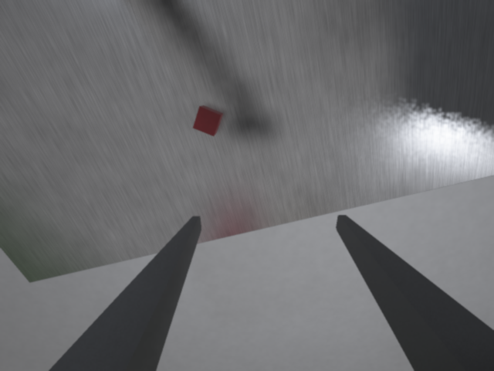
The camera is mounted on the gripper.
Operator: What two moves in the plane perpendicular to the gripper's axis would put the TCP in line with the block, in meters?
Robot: left: 0.063 m, then up: 0.044 m
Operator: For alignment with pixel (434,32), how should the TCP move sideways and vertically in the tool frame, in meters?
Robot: right: 0.198 m, then up: 0.139 m
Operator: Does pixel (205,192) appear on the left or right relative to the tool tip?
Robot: left
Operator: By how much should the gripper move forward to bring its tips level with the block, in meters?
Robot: 0.153 m
